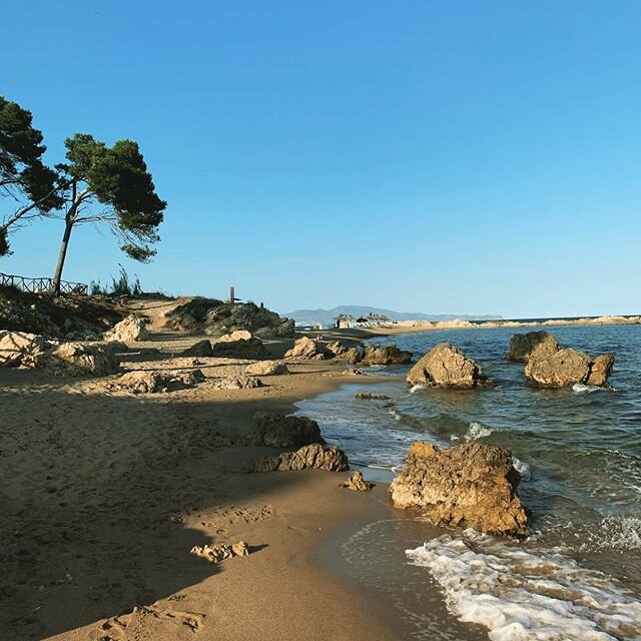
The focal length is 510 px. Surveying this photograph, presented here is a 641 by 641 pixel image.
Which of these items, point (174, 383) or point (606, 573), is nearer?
point (606, 573)

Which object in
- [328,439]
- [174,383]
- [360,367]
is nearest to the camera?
[328,439]

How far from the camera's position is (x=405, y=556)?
521 centimetres

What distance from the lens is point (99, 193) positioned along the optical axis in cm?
3475

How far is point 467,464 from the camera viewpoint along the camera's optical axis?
21.6 feet

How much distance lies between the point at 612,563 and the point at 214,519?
4319 millimetres

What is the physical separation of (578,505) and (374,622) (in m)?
4.28

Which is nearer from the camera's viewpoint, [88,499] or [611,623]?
[611,623]

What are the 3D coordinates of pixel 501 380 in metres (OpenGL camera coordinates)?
(8.07, -2.66, -22.55)

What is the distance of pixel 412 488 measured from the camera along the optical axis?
264 inches

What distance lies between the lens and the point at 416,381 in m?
20.6

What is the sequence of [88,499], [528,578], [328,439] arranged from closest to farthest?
[528,578] → [88,499] → [328,439]

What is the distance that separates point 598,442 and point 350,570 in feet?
26.4

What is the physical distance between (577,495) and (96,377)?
13296 millimetres

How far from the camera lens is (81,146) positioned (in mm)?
34906

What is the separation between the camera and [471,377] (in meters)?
20.0

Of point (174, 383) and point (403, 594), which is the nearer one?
point (403, 594)

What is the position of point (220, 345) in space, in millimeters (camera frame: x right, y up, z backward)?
(-5560, -1369, -28188)

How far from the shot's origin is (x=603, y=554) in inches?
208

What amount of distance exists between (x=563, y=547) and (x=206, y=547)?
3.78m

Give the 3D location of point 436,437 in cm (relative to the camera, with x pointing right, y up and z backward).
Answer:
(263, -265, -1148)

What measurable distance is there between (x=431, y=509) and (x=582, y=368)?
52.8 ft

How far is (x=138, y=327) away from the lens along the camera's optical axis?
29766 millimetres
